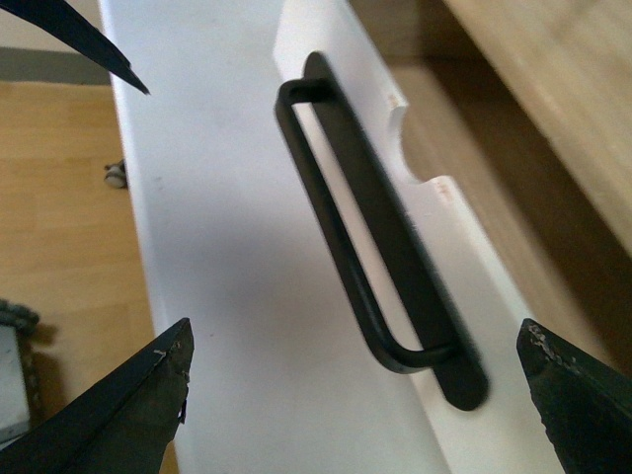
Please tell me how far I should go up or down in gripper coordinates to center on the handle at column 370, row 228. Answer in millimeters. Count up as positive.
-22
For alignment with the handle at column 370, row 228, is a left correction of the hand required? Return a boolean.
false
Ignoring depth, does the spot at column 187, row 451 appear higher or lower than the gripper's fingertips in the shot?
lower
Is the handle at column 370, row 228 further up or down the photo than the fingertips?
up
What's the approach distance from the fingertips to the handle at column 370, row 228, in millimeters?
95
